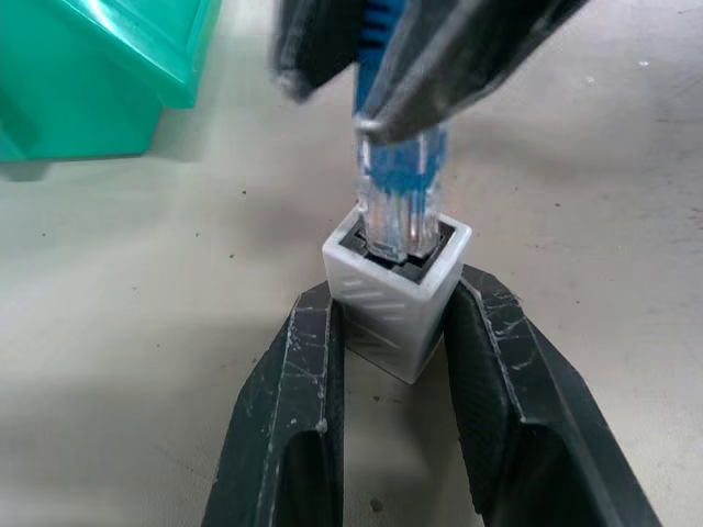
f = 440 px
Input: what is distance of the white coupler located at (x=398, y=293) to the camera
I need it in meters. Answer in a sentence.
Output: From the viewpoint of this photo, the white coupler located at (x=398, y=293) is 0.069m away.
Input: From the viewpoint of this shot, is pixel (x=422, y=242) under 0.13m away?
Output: Yes.
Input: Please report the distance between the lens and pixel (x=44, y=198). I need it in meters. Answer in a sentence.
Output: Looking through the camera, pixel (x=44, y=198) is about 0.123m away.
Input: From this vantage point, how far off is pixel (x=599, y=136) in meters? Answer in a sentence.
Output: Pixel (x=599, y=136) is at a depth of 0.125m.
